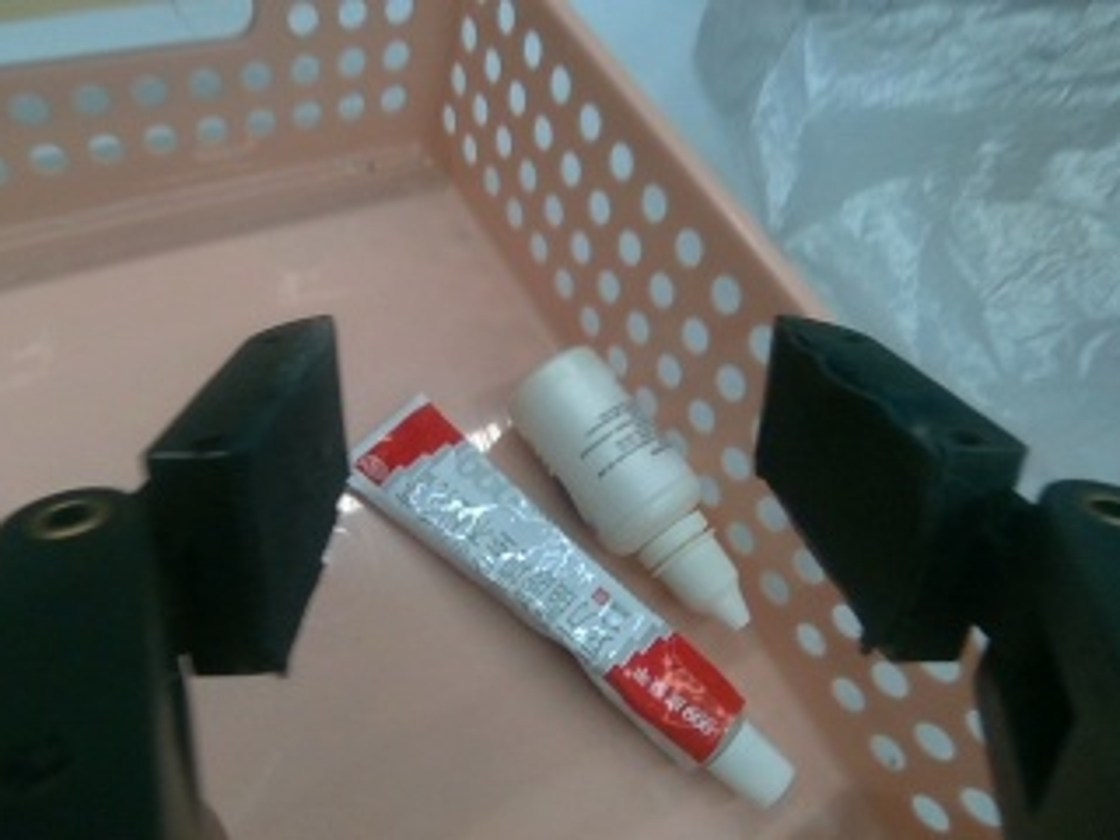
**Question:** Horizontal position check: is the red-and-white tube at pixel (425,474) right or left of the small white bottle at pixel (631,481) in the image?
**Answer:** Left.

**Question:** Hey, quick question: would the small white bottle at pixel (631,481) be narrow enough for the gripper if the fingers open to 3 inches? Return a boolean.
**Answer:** True

